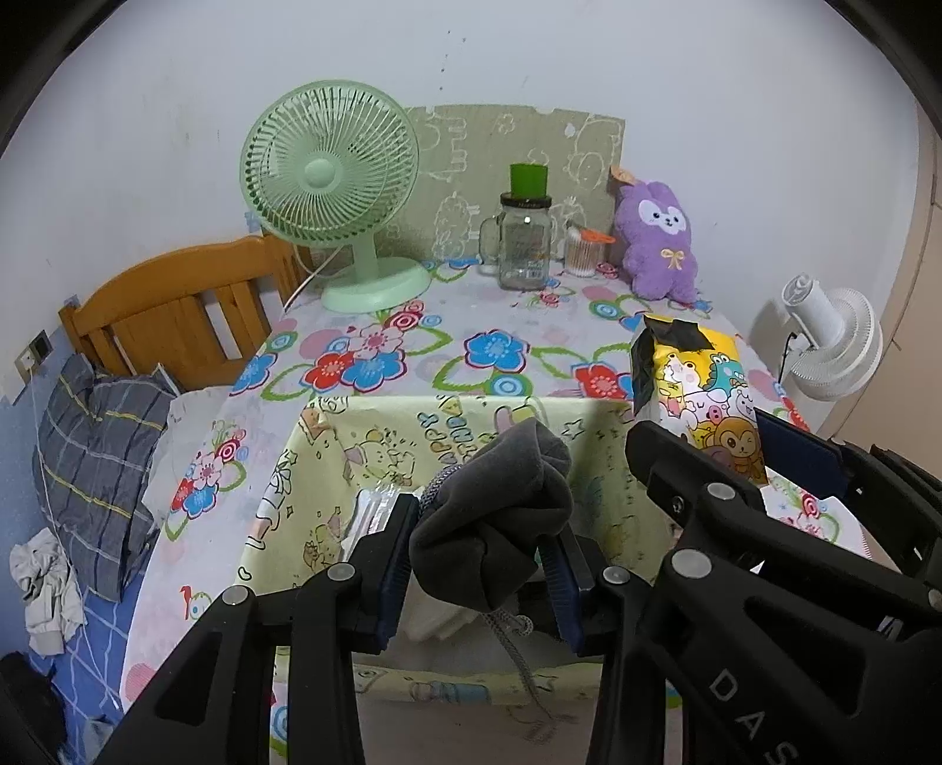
Input: Image-space vertical direction needed to move the green lid onto the bundled dark grey cloth at [472, 545]: up or down?
Output: Down.
Input: For a robot that picked up the green lid, which way would it carry it to reach the green desk fan, left or right in the frame?
Output: Left.
Input: Taking the green lid as the fixed target, in which direction, right or left, must the pale yellow cartoon-print fabric bin at [348, 445] travel within the frame?
Output: Right.
Input: in the image, relative to the bundled dark grey cloth at [472, 545], is the green desk fan left or right?
Output: Left.
Input: Is the bundled dark grey cloth at [472, 545] narrower than a width of 0.057 m? Answer yes or no.
Output: Yes.
Input: Does moving the green lid to where the pale yellow cartoon-print fabric bin at [348, 445] is mean moving it farther from the camera or closer to the camera?
Output: Closer.
Input: Which is it in the photo: is the pale yellow cartoon-print fabric bin at [348, 445] up or down from the green desk fan?
Output: Down.
